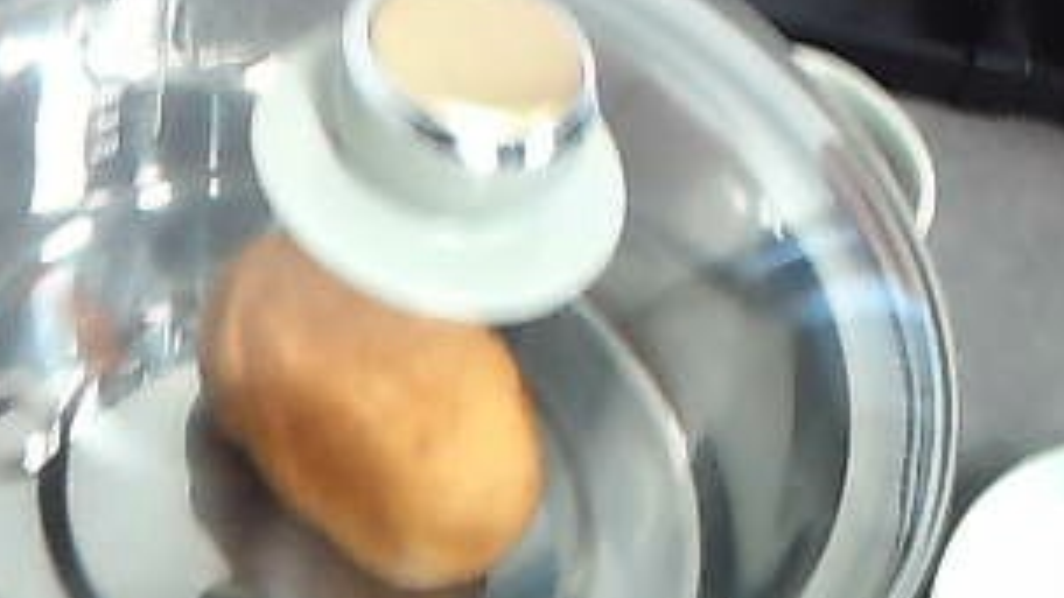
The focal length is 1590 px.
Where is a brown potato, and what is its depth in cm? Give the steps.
Location: (386, 417)
Opposite edges: (199, 346), (537, 500)
Span in pixels = sqrt((537 - 199)^2 + (500 - 346)^2) = 371 px
Actual span ≈ 8.4 cm
Distance = focal length * actual span / span in pixels = 1590 * 8.4 / 371 = 36.0 cm
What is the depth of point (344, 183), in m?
0.283
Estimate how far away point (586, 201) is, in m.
0.297
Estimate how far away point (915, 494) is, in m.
0.338
